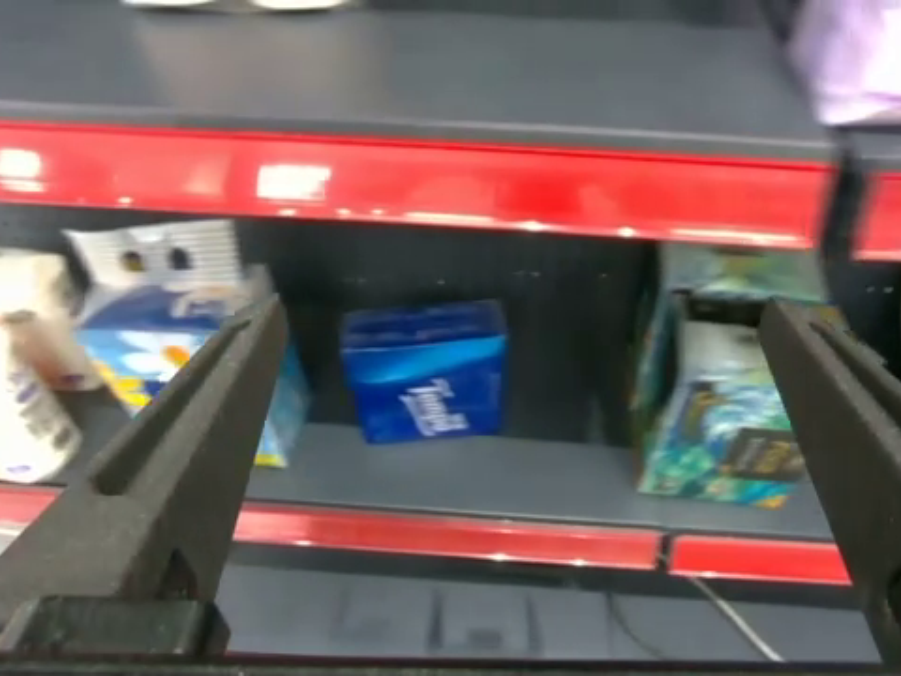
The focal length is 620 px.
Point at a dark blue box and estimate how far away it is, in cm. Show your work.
Location: (423, 353)
Endpoints: (348, 379), (501, 366)
Apparent size = sqrt((501 - 348)**2 + (379 - 366)**2) = 154 px
Physical size ~ 14.3 cm
Depth = focal length * physical size / apparent size = 620 * 14.3 / 154 = 57.6 cm
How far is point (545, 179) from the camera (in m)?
0.292
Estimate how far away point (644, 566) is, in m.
0.600
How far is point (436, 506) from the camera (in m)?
0.611
